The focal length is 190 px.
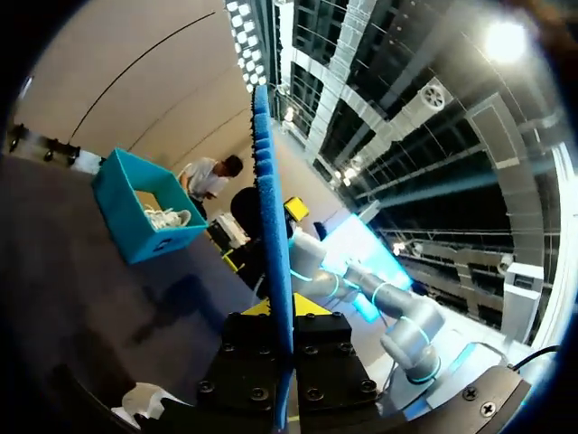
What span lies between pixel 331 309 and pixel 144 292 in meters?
2.12

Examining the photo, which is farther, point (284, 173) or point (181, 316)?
point (284, 173)

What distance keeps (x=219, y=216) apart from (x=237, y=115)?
1491 millimetres

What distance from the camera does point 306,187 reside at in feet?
8.15

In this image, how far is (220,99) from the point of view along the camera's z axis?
1839 mm

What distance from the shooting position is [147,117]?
4.326ft

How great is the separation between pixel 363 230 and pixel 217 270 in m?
1.61

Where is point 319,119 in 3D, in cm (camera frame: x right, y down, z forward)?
(102.6, -324.1, 542.0)

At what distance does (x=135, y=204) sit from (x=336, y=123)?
6.49 meters

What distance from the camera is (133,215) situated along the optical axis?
0.34 metres

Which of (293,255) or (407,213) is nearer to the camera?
(293,255)

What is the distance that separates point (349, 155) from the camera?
6071 millimetres

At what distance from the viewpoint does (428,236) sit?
5211mm

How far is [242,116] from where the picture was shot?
7.714ft

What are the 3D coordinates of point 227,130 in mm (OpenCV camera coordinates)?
(-850, -1289, 2401)

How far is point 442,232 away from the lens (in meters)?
4.47

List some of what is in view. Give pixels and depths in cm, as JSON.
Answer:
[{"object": "insole", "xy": [271, 208], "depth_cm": 6.5}]

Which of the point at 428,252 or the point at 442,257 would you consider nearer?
the point at 442,257
